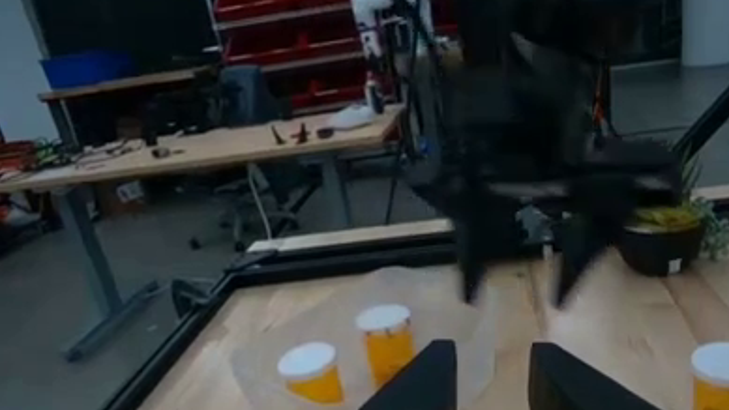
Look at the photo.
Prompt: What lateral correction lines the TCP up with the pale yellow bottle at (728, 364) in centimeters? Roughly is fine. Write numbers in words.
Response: right: eighteen centimetres

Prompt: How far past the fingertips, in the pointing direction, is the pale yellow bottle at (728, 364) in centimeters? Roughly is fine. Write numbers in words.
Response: twenty-six centimetres

